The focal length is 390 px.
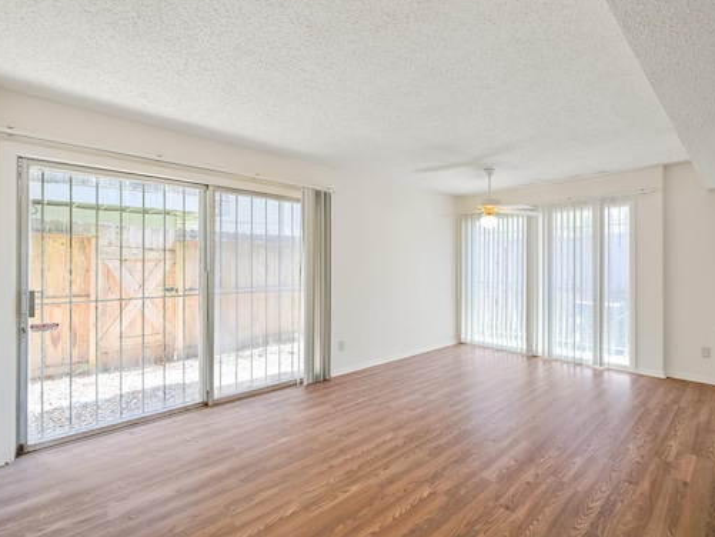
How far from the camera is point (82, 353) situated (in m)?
3.43

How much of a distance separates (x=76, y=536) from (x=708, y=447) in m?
4.12

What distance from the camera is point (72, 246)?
132 inches

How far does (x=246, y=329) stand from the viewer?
4.35 meters

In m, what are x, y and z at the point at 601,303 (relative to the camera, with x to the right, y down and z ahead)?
(3.24, 0.46, 4.90)

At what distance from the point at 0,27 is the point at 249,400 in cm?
339

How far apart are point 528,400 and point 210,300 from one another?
3.35m

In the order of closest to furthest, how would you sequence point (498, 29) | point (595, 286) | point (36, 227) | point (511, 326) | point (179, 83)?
point (498, 29) → point (179, 83) → point (36, 227) → point (595, 286) → point (511, 326)

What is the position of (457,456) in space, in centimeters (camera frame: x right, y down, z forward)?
(74, 137, 283)

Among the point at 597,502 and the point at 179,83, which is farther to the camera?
the point at 179,83

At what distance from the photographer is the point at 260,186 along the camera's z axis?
171 inches

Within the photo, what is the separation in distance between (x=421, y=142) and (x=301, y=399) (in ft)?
9.53

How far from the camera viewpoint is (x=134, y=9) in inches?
75.9

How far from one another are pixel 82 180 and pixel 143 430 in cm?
214

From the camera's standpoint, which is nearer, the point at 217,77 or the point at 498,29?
the point at 498,29

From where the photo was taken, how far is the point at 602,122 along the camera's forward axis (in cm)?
305

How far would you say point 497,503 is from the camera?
225cm

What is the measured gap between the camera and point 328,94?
2777 millimetres

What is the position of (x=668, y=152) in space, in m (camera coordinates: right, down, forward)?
(3.31, -1.23, 3.83)

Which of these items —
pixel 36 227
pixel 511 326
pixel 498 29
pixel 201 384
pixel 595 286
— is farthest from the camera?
pixel 511 326

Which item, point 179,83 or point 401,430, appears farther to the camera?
point 401,430

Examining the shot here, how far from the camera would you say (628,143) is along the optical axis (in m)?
3.57

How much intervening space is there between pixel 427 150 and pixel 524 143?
97cm
